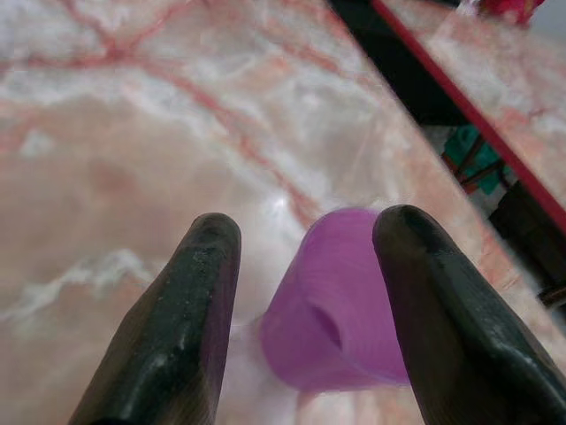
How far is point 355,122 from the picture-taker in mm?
359

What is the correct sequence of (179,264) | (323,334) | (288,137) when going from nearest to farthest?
(179,264), (323,334), (288,137)

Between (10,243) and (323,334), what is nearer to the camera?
(323,334)

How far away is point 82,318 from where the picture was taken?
16.9cm

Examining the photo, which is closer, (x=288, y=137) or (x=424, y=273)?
(x=424, y=273)

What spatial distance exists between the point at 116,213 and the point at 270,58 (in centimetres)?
24.6

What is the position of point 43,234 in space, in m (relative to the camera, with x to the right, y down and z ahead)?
(-0.129, 0.013, 0.186)

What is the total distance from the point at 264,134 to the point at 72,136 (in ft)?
0.461

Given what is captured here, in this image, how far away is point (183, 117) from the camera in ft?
0.900

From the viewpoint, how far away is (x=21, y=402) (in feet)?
0.471

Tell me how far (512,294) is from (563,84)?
78.2 cm

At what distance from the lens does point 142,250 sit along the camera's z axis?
0.200m

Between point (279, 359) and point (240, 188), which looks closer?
point (279, 359)

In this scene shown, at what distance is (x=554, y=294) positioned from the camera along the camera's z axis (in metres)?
0.823

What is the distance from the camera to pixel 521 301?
28.9 centimetres

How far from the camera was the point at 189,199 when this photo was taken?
23.1 cm

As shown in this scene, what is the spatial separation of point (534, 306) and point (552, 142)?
1.334ft

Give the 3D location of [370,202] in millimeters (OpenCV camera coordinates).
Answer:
(70, -6, 295)

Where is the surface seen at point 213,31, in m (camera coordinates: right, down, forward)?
(-0.076, -0.185, 0.365)

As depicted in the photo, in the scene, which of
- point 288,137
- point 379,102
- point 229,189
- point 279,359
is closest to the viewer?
point 279,359

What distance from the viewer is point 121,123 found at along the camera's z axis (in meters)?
0.249

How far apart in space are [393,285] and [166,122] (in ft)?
0.739

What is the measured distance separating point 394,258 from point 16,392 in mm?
163
